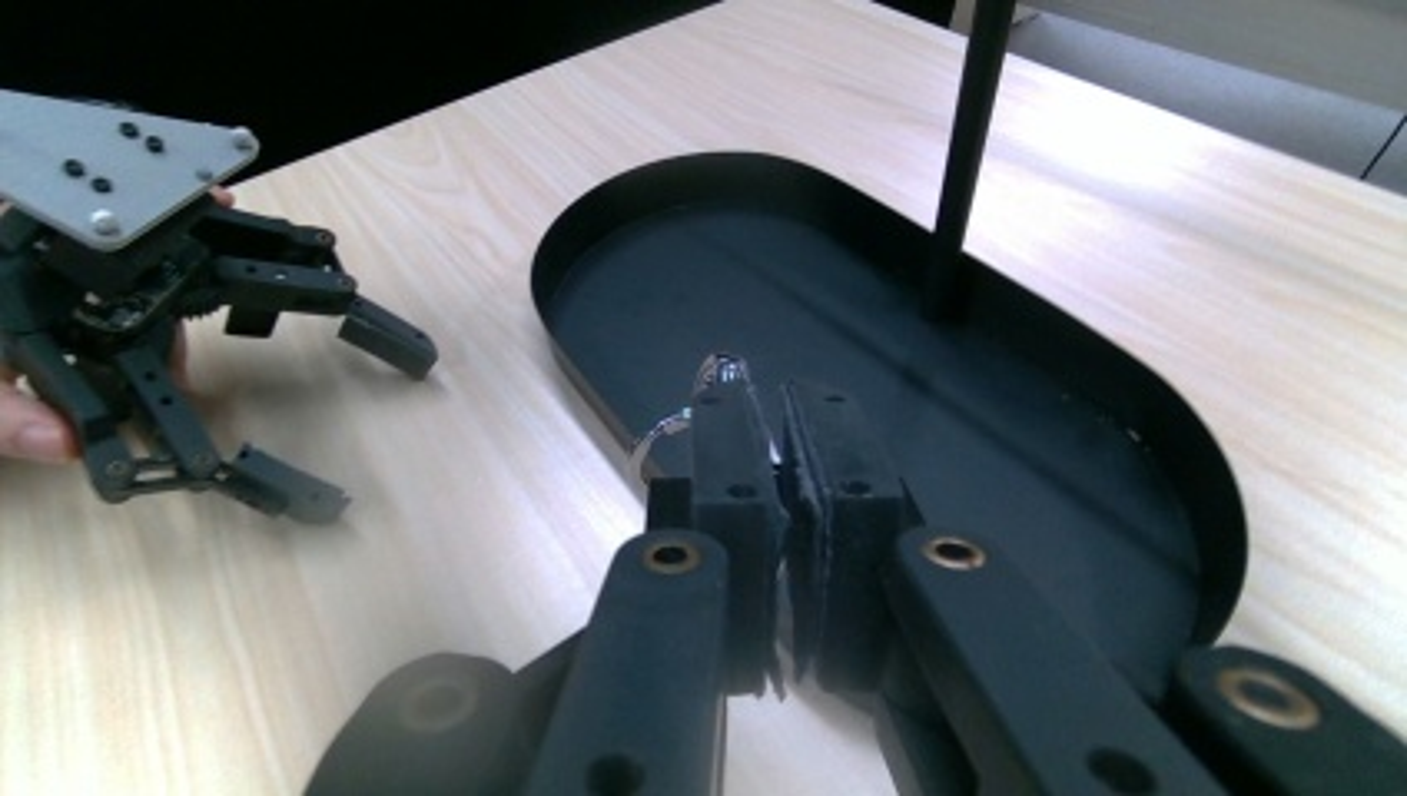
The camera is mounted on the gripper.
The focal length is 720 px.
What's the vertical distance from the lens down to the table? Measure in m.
0.221 meters
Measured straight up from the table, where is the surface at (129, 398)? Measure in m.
0.061 meters
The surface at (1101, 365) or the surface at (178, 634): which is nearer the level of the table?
the surface at (178, 634)
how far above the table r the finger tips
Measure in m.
0.132 meters
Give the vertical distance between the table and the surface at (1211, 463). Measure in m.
0.027 meters
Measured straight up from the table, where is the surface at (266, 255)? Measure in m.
0.061 meters
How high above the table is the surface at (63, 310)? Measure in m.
0.087 meters
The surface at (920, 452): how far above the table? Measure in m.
0.000 meters
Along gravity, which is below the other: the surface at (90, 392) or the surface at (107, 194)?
the surface at (90, 392)
